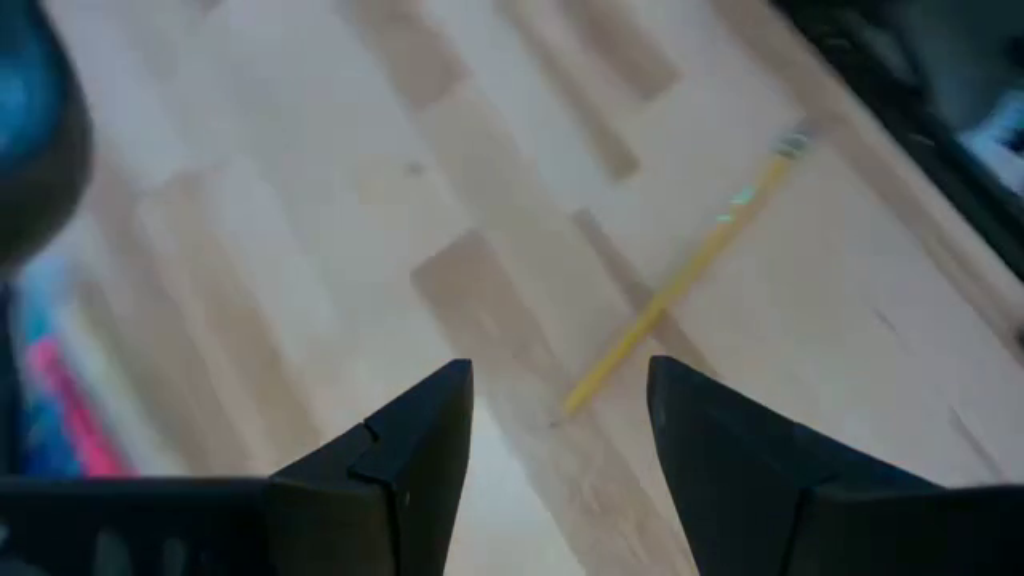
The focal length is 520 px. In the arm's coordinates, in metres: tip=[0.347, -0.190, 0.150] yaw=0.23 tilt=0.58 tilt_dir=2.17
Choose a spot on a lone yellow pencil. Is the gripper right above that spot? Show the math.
Lone yellow pencil: pixel (680, 288)
Spot straight below the gripper: (608, 388)
Offset right in the image ≈ 0.037 m
Offset up in the image ≈ 0.048 m
Image right, in the arm's axes = (cos(yaw), sin(yaw)) = (cos(0.23), sin(0.23)) = (0.974, 0.228)
Image up, in the arm's axes = (-sin(yaw), cos(yaw)) = (-0.228, 0.974)
Move = offset right · image right + offset up · image up = 0.037 · (0.974, 0.228) + 0.048 · (-0.228, 0.974) = (0.025, 0.055) m
New position = tip + move = (0.347, -0.190) + (0.025, 0.055) = (0.372, -0.135) m
Length of the move = √(0.025² + 0.055²) = 0.060 m
Lined up (within 0.02 m)? 0.060 ≥ 0.02, so no
